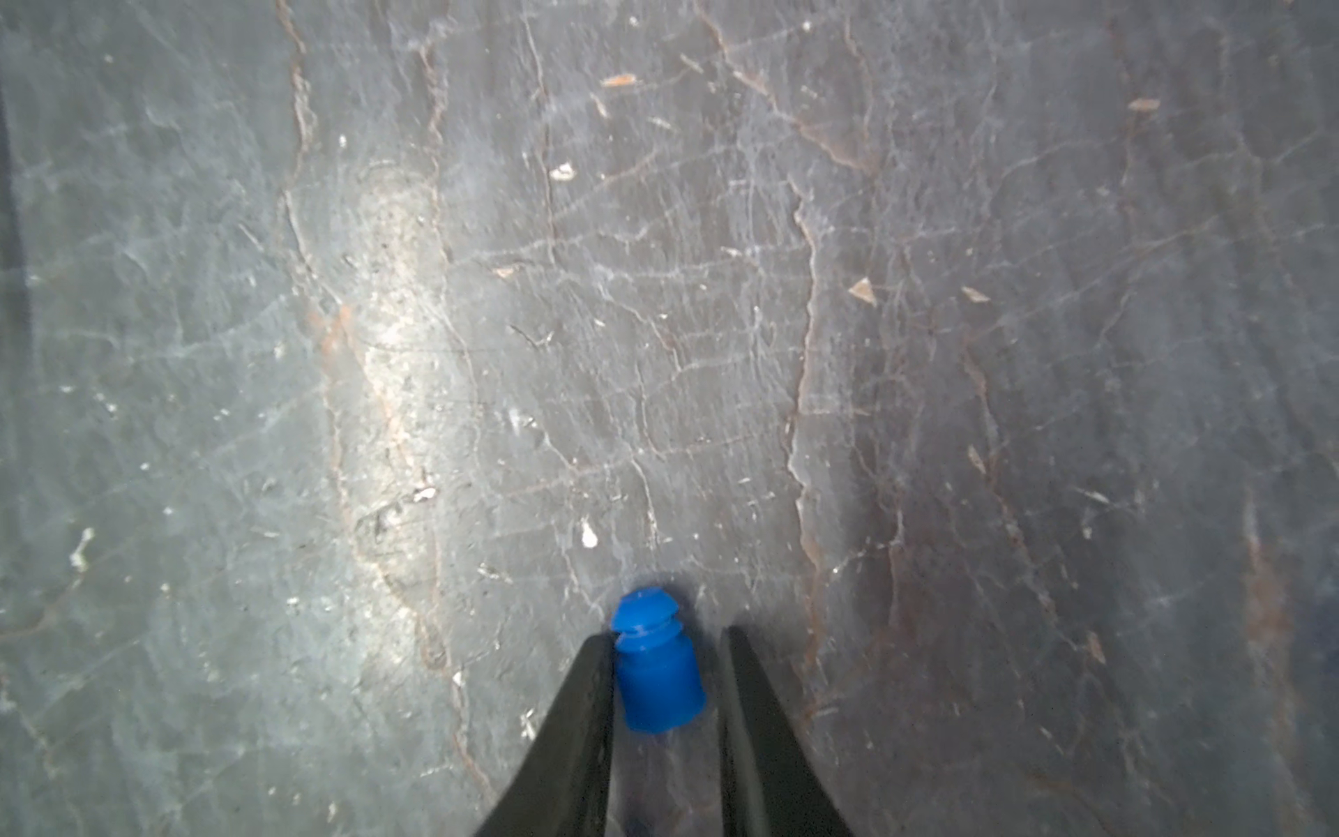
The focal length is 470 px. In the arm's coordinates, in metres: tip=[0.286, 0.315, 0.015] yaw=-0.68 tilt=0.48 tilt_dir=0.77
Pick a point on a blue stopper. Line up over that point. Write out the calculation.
Blue stopper: at (653, 664)
Going straight down, the gripper lands at: (662, 672)
Offset right in the picture ≈ -0.003 m
Offset up in the picture ≈ 0.003 m
Picture right, in the arm's axes = (cos(yaw), sin(yaw)) = (cos(-0.68), sin(-0.68)) = (0.778, -0.629)
Picture up, in the arm's axes = (-sin(yaw), cos(yaw)) = (0.629, 0.778)
Move = offset right × picture right + offset up × picture up = -0.003 × (0.778, -0.629) + 0.003 × (0.629, 0.778) = (0.000, 0.004) m
Target = tip + move = (0.286, 0.315) + (0.000, 0.004) = (0.286, 0.319) m
Distance to move = √(0.000² + 0.004²) = 0.004 m
Lined up before the move (within 0.02 m)? 0.004 < 0.02, so yes
